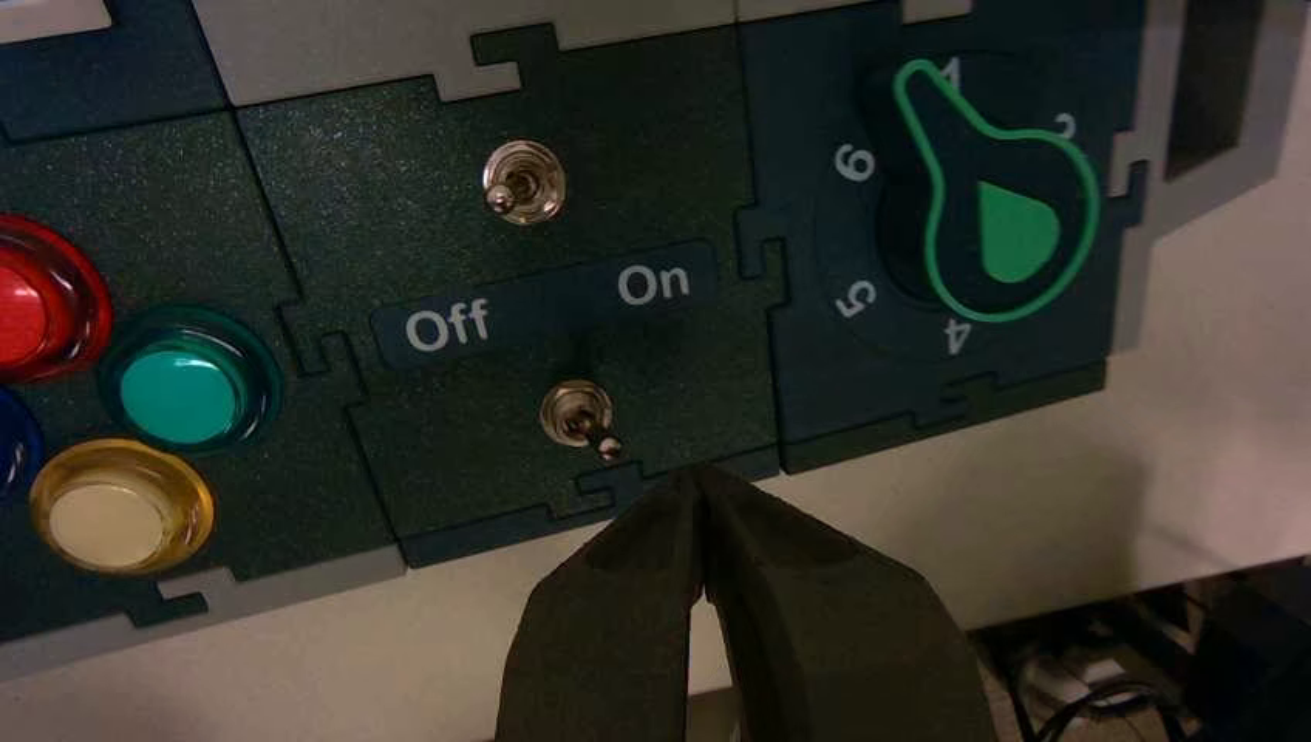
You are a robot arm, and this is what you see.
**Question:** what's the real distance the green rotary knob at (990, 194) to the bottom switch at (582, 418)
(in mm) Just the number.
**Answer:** 101

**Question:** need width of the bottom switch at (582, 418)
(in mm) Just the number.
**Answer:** 18

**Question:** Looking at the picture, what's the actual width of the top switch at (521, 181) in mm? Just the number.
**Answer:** 17

